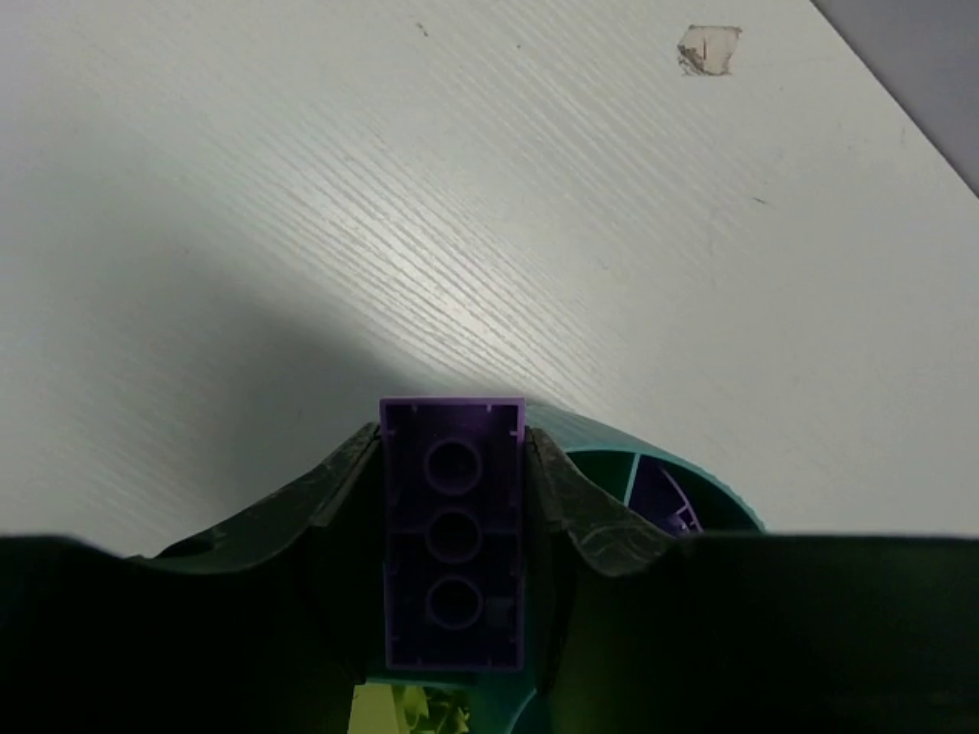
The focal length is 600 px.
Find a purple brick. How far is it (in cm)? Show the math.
Pixel: (452, 535)
Endpoints: (452, 399), (452, 669)
Apparent span = 669 - 399 = 270 px
Physical span ≈ 6.1 cm
Depth = focal length · physical span / apparent span = 600 · 6.1 / 270 = 13.6 cm
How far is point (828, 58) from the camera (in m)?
0.270
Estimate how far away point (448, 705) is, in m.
0.182
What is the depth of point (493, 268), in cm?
24.8
